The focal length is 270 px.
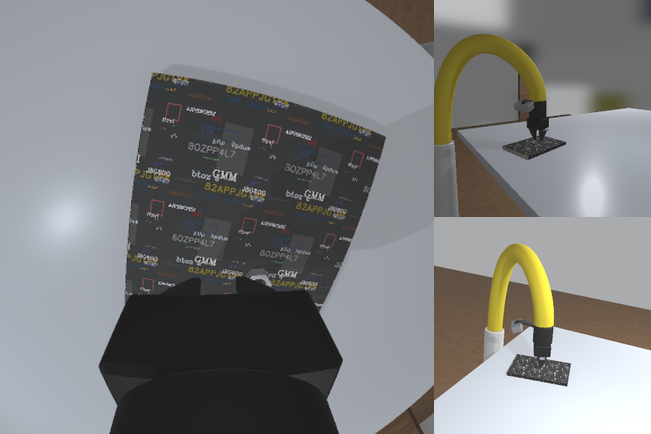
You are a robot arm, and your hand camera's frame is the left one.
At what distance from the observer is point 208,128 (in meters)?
0.144

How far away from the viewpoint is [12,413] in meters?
0.310

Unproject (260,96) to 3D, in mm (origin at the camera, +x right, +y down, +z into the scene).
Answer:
(24, -67, 138)

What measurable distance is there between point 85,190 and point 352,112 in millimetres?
185

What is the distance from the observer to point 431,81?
0.140 m

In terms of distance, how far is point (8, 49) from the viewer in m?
0.127

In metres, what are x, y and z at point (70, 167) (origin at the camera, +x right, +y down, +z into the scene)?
(-0.099, -0.033, 0.162)

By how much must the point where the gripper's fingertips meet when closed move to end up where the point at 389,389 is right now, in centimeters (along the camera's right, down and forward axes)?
(24.6, 21.1, 11.7)

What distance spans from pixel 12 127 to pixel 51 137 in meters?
0.039

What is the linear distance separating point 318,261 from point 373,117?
0.108 metres

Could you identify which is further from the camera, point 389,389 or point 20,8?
point 389,389

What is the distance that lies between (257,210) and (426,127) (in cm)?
14.9

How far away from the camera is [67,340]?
0.220 meters

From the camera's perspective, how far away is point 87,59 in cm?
13.7

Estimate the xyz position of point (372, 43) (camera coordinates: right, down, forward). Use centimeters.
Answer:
(10.4, -11.7, 13.4)

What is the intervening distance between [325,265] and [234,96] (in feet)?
0.415

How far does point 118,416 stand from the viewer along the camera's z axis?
5.4 centimetres

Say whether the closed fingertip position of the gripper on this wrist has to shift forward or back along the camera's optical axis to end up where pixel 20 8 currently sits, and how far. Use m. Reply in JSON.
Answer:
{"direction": "back", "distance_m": 0.043}

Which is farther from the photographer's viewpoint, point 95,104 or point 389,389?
point 389,389

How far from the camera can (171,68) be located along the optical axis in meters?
0.142

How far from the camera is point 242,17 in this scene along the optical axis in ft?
0.430

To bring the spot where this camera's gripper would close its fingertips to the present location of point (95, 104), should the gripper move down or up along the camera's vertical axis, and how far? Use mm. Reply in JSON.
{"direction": "up", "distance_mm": 109}

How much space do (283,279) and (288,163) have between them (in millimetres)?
81
